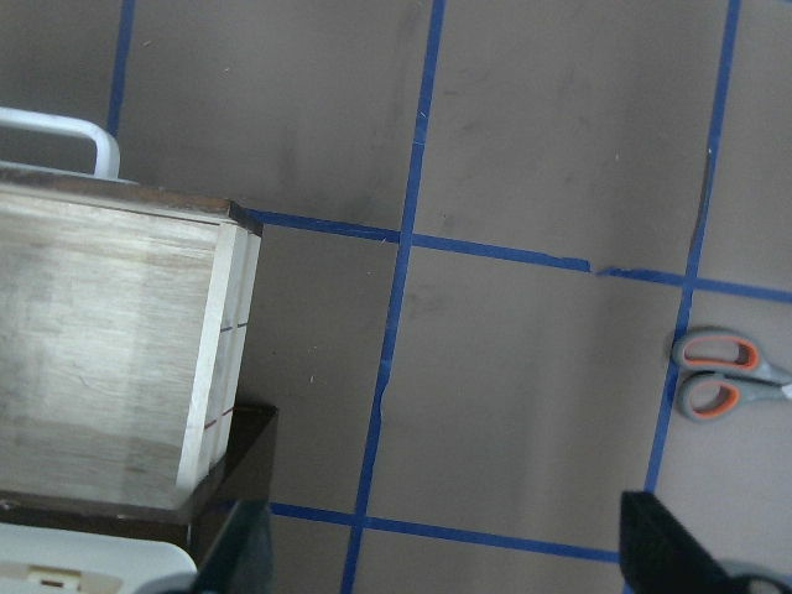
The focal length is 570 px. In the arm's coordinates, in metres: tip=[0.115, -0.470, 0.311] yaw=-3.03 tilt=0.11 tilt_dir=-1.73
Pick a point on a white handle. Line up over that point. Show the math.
White handle: pixel (12, 118)
Spot straight below the gripper: (406, 369)
Error right in the picture ~ -0.214 m
Error up in the picture ~ 0.160 m
Picture right, in the arm's axes = (cos(yaw), sin(yaw)) = (cos(-3.03), sin(-3.03)) = (-0.994, -0.111)
Picture up, in the arm's axes = (-sin(yaw), cos(yaw)) = (0.111, -0.994)
Move = error right * picture right + error up * picture up = -0.214 * (-0.994, -0.111) + 0.160 * (0.111, -0.994) = (0.230, -0.135) m
Goal = tip + move = (0.115, -0.470) + (0.230, -0.135) = (0.345, -0.605) m
Distance to move = sqrt(0.230**2 + (-0.135)**2) = 0.267 m
Already lined up (within 0.02 m)? 0.267 >= 0.02, so no
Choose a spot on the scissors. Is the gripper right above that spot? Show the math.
Scissors: pixel (738, 378)
Spot straight below the gripper: (406, 369)
Error right in the picture ~ 0.276 m
Error up in the picture ~ -0.014 m
Picture right, in the arm's axes = (cos(yaw), sin(yaw)) = (cos(-3.03), sin(-3.03)) = (-0.994, -0.111)
Picture up, in the arm's axes = (-sin(yaw), cos(yaw)) = (0.111, -0.994)
Move = error right * picture right + error up * picture up = 0.276 * (-0.994, -0.111) + (-0.014) * (0.111, -0.994) = (-0.276, -0.017) m
Goal = tip + move = (0.115, -0.470) + (-0.276, -0.017) = (-0.161, -0.487) m
Distance to move = sqrt((-0.276)**2 + (-0.017)**2) = 0.277 m
Lined up (within 0.02 m)? 0.277 >= 0.02, so no
